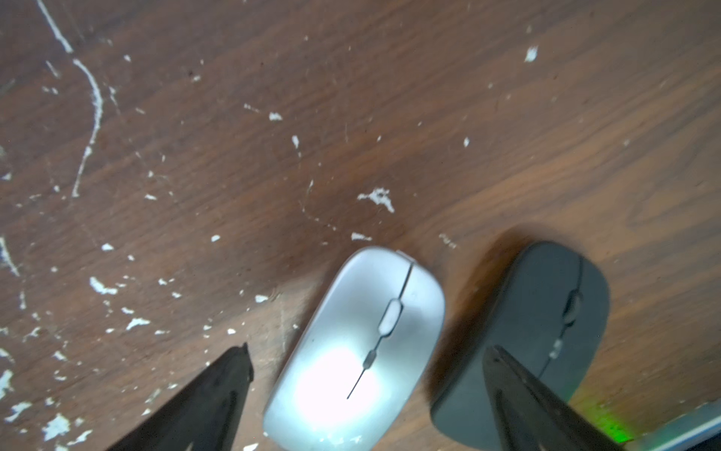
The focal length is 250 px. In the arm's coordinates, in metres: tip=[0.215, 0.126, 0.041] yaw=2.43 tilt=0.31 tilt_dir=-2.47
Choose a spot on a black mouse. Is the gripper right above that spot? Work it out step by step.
Black mouse: at (547, 305)
Going straight down, the gripper lands at: (358, 331)
Gap right in the picture ≈ 0.090 m
Gap up in the picture ≈ 0.010 m
Picture right, in the arm's axes = (cos(yaw), sin(yaw)) = (cos(2.43), sin(2.43)) = (-0.757, 0.653)
Picture up, in the arm's axes = (-sin(yaw), cos(yaw)) = (-0.653, -0.757)
Move = gap right × picture right + gap up × picture up = 0.090 × (-0.757, 0.653) + 0.010 × (-0.653, -0.757) = (-0.075, 0.051) m
Goal = tip + move = (0.215, 0.126) + (-0.075, 0.051) = (0.140, 0.177) m
Distance to move = √((-0.075)² + 0.051²) = 0.091 m
Lined up (within 0.02 m)? 0.091 ≥ 0.02, so no
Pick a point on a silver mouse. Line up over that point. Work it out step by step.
Silver mouse: at (352, 389)
Going straight down, the gripper lands at: (358, 331)
Gap right in the picture ≈ -0.003 m
Gap up in the picture ≈ -0.027 m
Picture right, in the arm's axes = (cos(yaw), sin(yaw)) = (cos(2.43), sin(2.43)) = (-0.757, 0.653)
Picture up, in the arm's axes = (-sin(yaw), cos(yaw)) = (-0.653, -0.757)
Move = gap right × picture right + gap up × picture up = -0.003 × (-0.757, 0.653) + (-0.027) × (-0.653, -0.757) = (0.020, 0.018) m
Goal = tip + move = (0.215, 0.126) + (0.020, 0.018) = (0.235, 0.144) m
Distance to move = √(0.020² + 0.018²) = 0.027 m
Lined up to begin with (within 0.02 m)? 0.027 ≥ 0.02, so no
